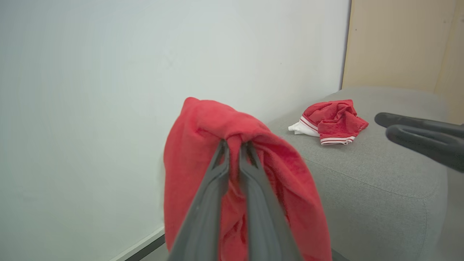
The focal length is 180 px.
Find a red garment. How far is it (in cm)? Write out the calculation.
Location: (331, 117)
Edge pixels: (319, 134), (352, 104)
Size in pixels = √((352 − 319)² + (134 − 104)²) = 45 px
Physical size ≈ 11.5 cm
Distance from the camera = focal length × physical size ÷ size in pixels = 180 × 11.5 ÷ 45 = 46.0 cm
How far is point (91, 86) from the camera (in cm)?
38.2
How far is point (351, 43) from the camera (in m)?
1.089
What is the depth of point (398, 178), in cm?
36.9
